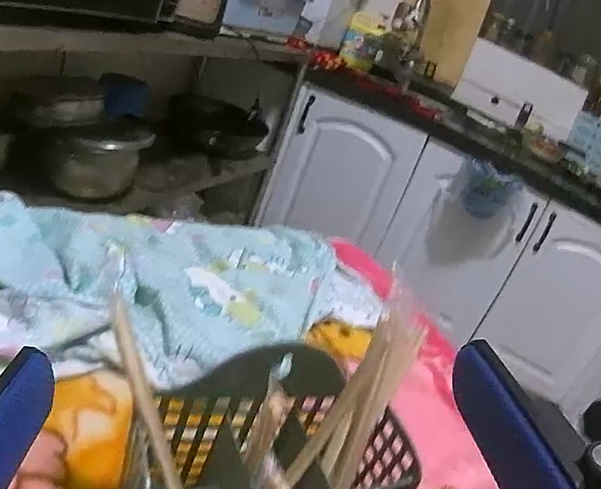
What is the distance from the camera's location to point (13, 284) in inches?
15.44

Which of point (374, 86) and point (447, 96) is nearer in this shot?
point (374, 86)

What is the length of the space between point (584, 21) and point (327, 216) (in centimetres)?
136.5

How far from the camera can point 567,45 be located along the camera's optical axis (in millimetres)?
1682

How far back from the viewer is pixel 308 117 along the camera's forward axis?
152.0 cm

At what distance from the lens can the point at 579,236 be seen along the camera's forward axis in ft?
4.26

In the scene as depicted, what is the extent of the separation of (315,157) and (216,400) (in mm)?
1326

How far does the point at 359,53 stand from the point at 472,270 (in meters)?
0.96

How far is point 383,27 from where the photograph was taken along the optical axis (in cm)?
181.1

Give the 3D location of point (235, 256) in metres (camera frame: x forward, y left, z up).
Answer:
(0.650, 0.086, -0.016)

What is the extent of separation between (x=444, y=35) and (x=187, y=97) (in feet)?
3.39

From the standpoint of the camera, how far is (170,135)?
55.03 inches

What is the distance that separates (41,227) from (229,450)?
334 millimetres

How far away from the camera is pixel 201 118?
1377mm

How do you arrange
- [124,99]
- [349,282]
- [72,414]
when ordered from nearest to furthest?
[72,414] < [349,282] < [124,99]

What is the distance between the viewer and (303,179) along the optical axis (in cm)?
159.2

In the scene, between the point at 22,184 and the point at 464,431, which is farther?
the point at 22,184

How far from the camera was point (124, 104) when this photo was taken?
3.449ft

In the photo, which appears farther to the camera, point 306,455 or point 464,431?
point 464,431

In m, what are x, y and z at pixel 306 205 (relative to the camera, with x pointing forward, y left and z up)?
(1.621, -0.022, 0.127)

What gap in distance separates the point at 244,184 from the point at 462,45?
3.330 feet

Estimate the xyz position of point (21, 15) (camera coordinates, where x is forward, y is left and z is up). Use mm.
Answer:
(554, 383, 320)

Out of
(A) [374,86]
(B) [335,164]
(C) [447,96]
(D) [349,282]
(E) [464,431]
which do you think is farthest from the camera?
(C) [447,96]
